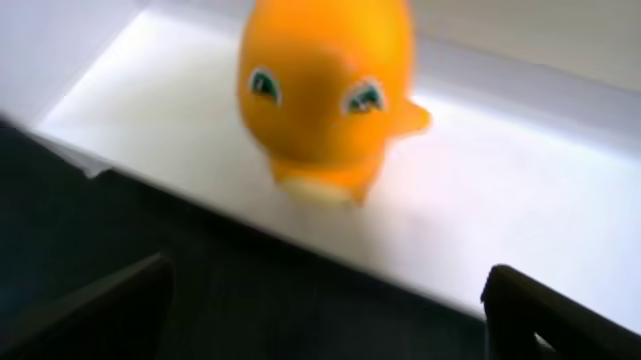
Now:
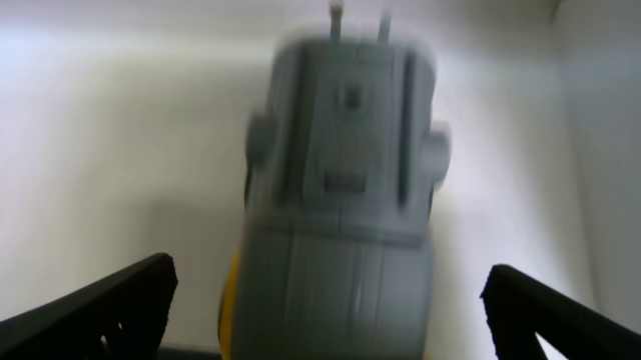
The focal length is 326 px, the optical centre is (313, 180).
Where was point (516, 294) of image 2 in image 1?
on the gripper
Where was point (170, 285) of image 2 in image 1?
on the gripper
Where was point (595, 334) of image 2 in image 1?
on the gripper
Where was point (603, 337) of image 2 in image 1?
on the gripper
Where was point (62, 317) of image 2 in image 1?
on the gripper
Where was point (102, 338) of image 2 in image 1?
on the gripper
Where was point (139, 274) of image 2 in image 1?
on the gripper
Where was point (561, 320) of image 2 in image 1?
on the gripper
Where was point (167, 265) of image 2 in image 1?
on the gripper
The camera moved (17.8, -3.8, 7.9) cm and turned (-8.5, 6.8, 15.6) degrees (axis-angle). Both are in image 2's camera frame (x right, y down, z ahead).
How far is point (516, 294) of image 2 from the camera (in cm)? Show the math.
In image 1: it moves with the camera, so can't triangulate
Depth by eye ≈ 8.3 cm
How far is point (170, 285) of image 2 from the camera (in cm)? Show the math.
In image 1: it moves with the camera, so can't triangulate
Depth by eye ≈ 9.8 cm
